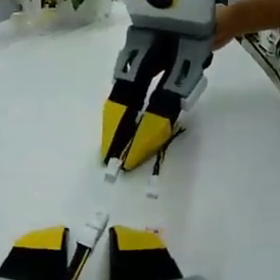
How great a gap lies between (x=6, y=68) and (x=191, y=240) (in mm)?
398

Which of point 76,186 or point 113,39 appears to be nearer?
point 76,186

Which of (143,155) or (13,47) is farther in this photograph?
(13,47)

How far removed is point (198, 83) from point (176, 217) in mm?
104

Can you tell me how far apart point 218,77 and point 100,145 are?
259 millimetres

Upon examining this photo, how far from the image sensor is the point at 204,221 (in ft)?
0.476

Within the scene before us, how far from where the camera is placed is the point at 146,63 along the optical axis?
0.187 metres

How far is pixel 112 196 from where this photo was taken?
0.155 metres

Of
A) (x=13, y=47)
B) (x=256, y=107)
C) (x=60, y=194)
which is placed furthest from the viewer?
(x=13, y=47)

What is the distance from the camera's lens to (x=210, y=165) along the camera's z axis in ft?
0.617

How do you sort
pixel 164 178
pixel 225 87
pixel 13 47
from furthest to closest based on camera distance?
1. pixel 13 47
2. pixel 225 87
3. pixel 164 178

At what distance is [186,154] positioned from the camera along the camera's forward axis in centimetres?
19.7

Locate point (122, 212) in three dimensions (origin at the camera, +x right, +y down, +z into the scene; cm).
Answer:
(-1.1, 5.1, 14.6)

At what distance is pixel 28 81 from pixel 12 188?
0.208 meters

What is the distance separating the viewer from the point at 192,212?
151 millimetres

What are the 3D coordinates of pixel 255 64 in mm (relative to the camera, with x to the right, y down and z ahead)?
(289, -170, 448)

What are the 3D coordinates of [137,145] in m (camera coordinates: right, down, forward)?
(-0.002, 0.004, 0.165)

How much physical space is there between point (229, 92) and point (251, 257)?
0.812 feet

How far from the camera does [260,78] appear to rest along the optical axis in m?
0.381

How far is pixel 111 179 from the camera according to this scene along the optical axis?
6.57 inches

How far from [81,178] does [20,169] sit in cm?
5.4

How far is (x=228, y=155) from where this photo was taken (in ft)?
0.657

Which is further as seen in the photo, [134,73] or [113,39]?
[113,39]
